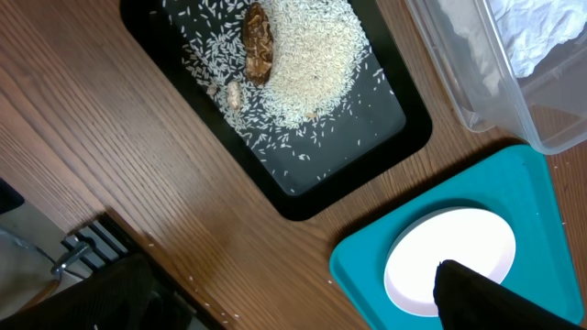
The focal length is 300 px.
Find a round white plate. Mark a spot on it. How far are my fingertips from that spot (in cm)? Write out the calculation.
Where the fingertips would meet: pixel (291, 271), depth ≈ 9.5 cm
Round white plate: pixel (463, 235), depth ≈ 40.0 cm
Ahead = object depth - fingertip depth = 40.0 - 9.5 = 30.5 cm
Right of the fingertips ≈ 22.9 cm
Down from the fingertips ≈ 6.0 cm
Straight-line distance = √(ahead² + right² + down²) = √(30.5² + 22.9² + 6.0²) = 38.6 cm
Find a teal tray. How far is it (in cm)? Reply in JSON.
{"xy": [504, 186], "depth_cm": 38.7}
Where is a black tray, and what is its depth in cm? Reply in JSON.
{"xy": [349, 163], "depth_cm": 34.9}
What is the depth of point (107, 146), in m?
0.313
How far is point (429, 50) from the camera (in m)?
0.307
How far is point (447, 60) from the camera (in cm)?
30.7
